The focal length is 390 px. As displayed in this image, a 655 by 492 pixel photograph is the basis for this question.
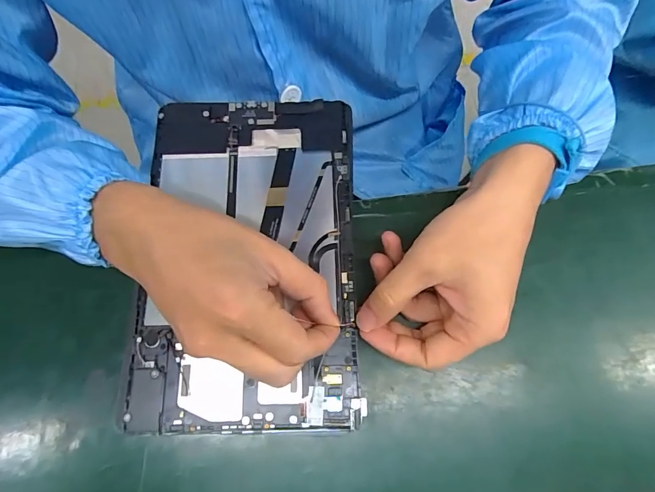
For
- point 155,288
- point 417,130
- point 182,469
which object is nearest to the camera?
point 155,288

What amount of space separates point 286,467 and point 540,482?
170 mm

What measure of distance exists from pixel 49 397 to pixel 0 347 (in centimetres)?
5.8

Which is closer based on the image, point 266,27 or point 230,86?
point 266,27

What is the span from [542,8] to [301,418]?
345 millimetres

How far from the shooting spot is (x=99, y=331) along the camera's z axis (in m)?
0.287

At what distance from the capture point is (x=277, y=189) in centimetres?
29.0

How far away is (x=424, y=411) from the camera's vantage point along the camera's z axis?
0.269 meters

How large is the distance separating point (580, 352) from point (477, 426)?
9.1 centimetres

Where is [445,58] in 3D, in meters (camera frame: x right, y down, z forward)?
(0.135, -0.217, 0.452)

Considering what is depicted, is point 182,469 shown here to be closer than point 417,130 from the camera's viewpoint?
Yes

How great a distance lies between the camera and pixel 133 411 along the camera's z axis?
242 mm

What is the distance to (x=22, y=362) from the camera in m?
0.284

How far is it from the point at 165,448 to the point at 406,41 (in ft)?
1.143

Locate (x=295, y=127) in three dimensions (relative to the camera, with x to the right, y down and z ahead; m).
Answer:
(-0.025, -0.093, 0.305)

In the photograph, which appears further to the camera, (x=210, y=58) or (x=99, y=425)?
(x=210, y=58)

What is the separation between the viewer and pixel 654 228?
30.9 cm

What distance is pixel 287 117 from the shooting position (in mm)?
307

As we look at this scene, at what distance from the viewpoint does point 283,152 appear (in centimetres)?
29.8

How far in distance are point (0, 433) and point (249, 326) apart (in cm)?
22.4

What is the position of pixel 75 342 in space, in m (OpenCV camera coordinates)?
(-0.189, 0.072, 0.287)

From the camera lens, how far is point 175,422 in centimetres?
24.4

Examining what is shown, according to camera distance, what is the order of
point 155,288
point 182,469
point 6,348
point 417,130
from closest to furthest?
point 155,288 < point 182,469 < point 6,348 < point 417,130
